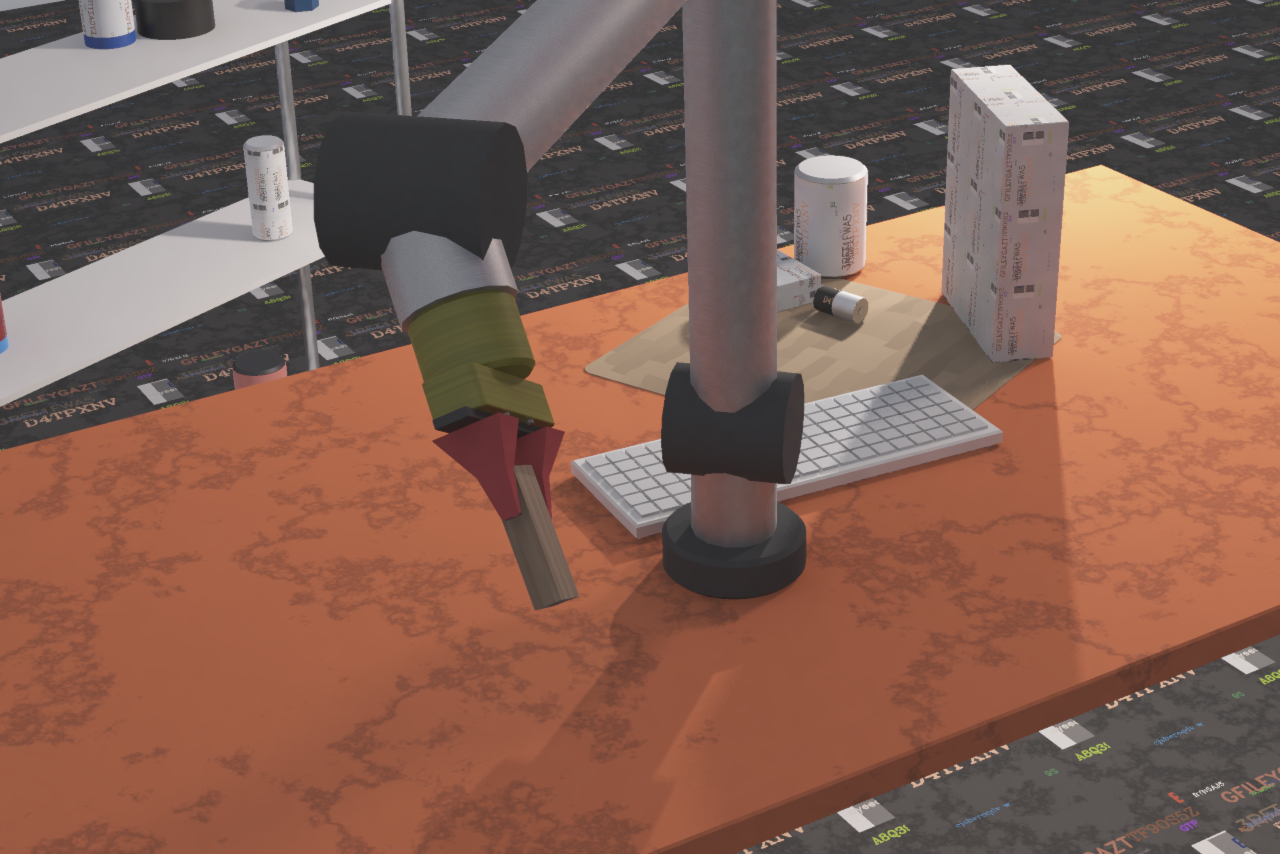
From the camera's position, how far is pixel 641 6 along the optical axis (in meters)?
1.372

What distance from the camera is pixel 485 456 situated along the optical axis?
46.21 inches

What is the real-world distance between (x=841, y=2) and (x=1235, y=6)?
3.434 feet

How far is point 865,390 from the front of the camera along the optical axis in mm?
2023

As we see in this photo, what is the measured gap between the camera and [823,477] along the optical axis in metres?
1.886

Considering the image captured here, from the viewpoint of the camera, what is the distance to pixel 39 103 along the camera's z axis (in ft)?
8.454

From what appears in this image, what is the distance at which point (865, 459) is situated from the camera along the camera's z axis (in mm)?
1910

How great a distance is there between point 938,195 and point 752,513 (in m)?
3.134

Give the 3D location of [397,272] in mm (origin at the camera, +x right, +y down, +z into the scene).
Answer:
(-132, -84, 1211)

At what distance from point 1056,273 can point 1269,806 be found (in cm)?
108.2

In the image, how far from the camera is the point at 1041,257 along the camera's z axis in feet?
6.773

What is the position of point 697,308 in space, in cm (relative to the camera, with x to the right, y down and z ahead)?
(4.3, -8.8, 166.0)

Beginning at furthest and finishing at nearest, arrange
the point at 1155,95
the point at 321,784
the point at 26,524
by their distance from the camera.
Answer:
1. the point at 1155,95
2. the point at 26,524
3. the point at 321,784

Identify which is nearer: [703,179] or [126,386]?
[703,179]

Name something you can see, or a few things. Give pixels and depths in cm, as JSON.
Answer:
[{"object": "keyboard", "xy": [828, 452], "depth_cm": 191.8}, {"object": "box", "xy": [1003, 211], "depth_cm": 203.6}]

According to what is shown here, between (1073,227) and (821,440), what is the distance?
0.605 m

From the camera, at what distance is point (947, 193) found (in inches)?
86.55

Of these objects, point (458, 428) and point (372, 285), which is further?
point (372, 285)
